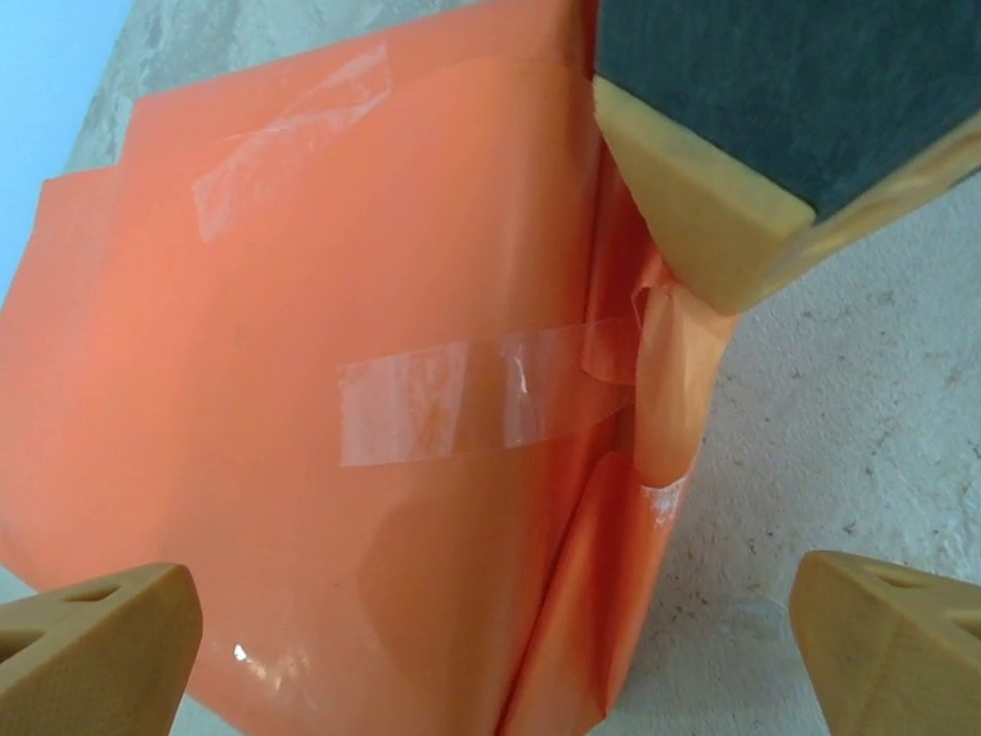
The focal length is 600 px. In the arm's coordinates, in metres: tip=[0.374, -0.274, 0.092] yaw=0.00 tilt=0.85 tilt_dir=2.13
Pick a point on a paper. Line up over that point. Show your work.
Paper: pixel (383, 307)
Going straight down, the gripper lands at: (506, 579)
Error right in the picture ≈ -0.021 m
Error up in the picture ≈ 0.048 m
Picture right, in the arm's axes = (cos(yaw), sin(yaw)) = (cos(0.00), sin(0.00)) = (1.000, 0.000)
Picture up, in the arm's axes = (-sin(yaw), cos(yaw)) = (0.000, 1.000)
Move = error right × picture right + error up × picture up = -0.021 × (1.000, 0.000) + 0.048 × (0.000, 1.000) = (-0.021, 0.048) m
Target = tip + move = (0.374, -0.274) + (-0.021, 0.048) = (0.353, -0.226) m
Distance to move = √((-0.021)² + 0.048²) = 0.052 m
Lined up before moving (within 0.02 m)? 0.052 ≥ 0.02, so no
